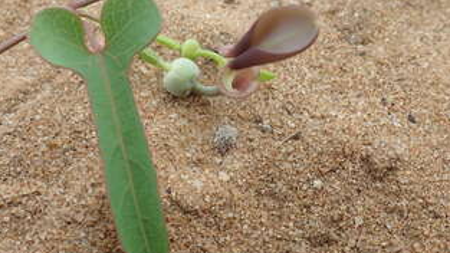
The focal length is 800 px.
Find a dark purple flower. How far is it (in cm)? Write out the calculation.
Pixel: (266, 46)
Edges: (220, 86), (309, 10)
Span in the image = √((309 - 220)² + (86 - 10)²) = 117 px
Real span ≈ 2.0 cm
Distance = focal length · real span / span in the image = 800 · 2.0 / 117 = 13.7 cm
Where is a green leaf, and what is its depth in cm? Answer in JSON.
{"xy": [118, 121], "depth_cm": 12.1}
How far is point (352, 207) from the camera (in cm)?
14.1
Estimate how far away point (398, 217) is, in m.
0.14
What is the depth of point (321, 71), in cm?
16.0
